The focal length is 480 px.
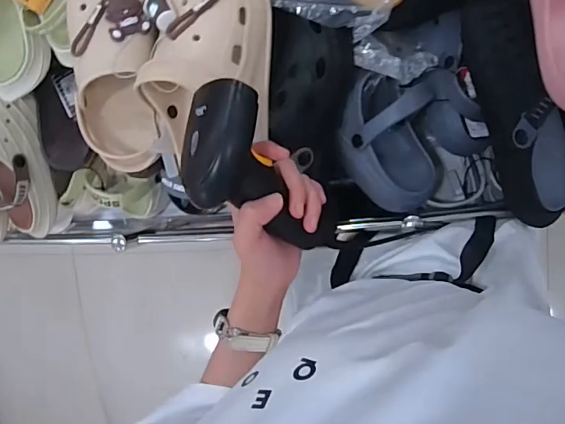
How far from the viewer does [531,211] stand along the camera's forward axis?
1.523 ft

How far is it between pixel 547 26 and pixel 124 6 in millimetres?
404

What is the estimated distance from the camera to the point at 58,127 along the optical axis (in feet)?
1.971

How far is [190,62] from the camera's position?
39.1 cm

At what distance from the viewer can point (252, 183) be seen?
0.353 metres

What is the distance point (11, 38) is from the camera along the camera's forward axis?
0.498m

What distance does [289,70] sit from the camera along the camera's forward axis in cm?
47.5

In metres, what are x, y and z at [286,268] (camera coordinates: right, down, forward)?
(0.004, 0.047, 0.399)

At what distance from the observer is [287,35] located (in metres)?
0.468

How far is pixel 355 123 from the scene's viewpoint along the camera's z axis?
520mm

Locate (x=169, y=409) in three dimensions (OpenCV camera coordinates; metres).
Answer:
(-0.091, 0.170, 0.375)

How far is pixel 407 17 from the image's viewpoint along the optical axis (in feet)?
1.687

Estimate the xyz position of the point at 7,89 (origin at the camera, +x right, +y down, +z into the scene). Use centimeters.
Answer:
(-34.8, -14.9, 52.2)
